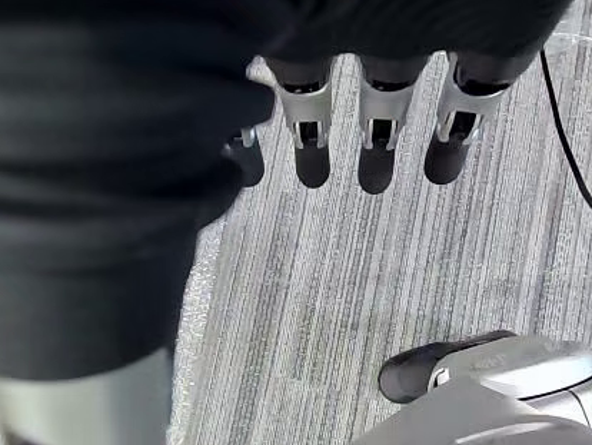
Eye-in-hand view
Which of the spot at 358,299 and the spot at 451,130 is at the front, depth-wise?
The spot at 451,130
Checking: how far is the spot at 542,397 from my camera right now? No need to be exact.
Approximately 0.21 metres
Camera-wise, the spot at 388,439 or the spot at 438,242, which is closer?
The spot at 388,439
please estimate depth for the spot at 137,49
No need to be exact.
Approximately 0.05 metres
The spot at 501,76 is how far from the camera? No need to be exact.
Approximately 0.12 metres
